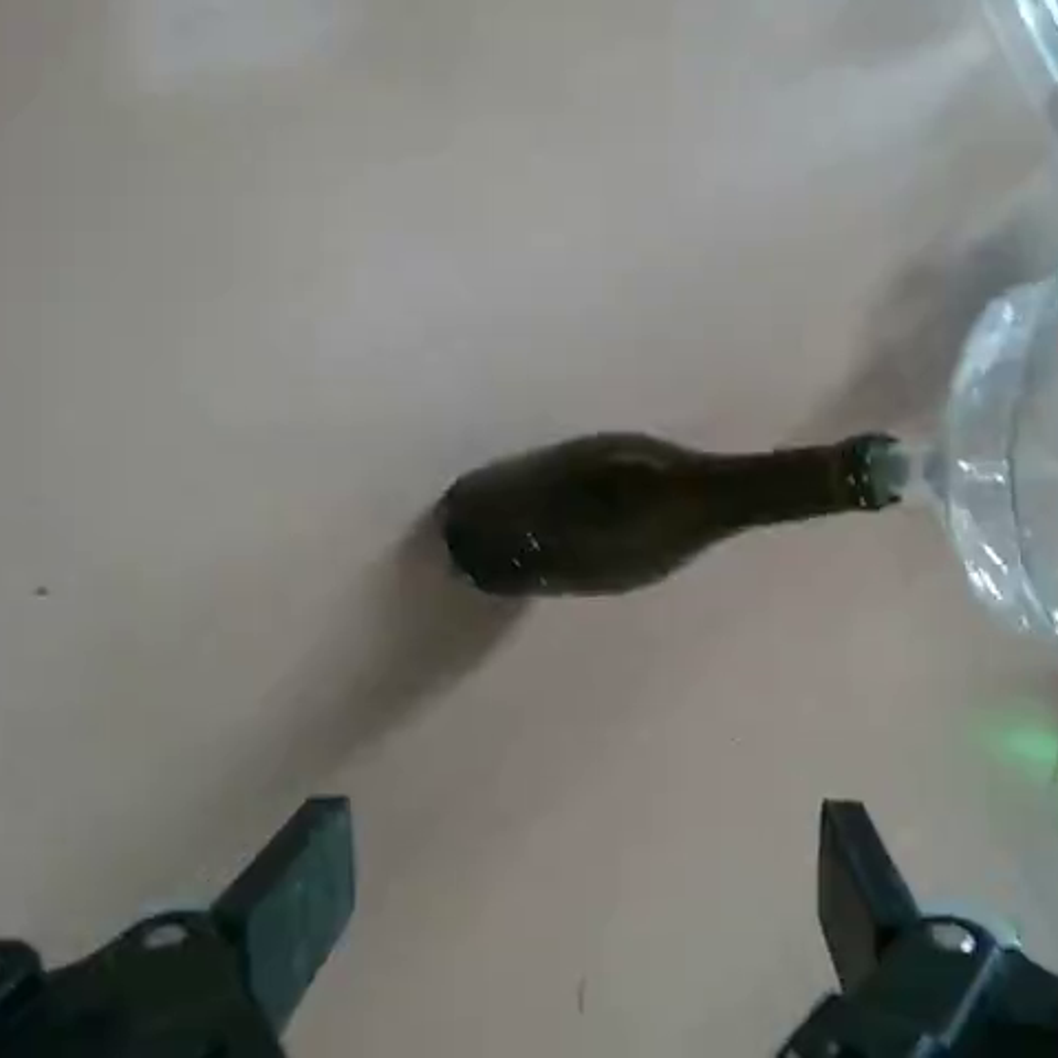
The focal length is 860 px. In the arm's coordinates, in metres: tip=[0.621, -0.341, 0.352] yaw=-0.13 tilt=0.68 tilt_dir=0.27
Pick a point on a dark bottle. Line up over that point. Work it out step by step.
Dark bottle: at (591, 516)
Going straight down, the gripper lands at: (221, 701)
Offset right in the image ≈ 0.132 m
Offset up in the image ≈ 0.091 m
Image right, in the arm's axes = (cos(yaw), sin(yaw)) = (cos(-0.13), sin(-0.13)) = (0.992, -0.130)
Image up, in the arm's axes = (-sin(yaw), cos(yaw)) = (0.130, 0.992)
Move = offset right × image right + offset up × image up = 0.132 × (0.992, -0.130) + 0.091 × (0.130, 0.992) = (0.143, 0.073) m
New position = tip + move = (0.621, -0.341) + (0.143, 0.073) = (0.764, -0.268) m
Length of the move = √(0.143² + 0.073²) = 0.161 m
Lined up before moving (within 0.02 m)? 0.161 ≥ 0.02, so no
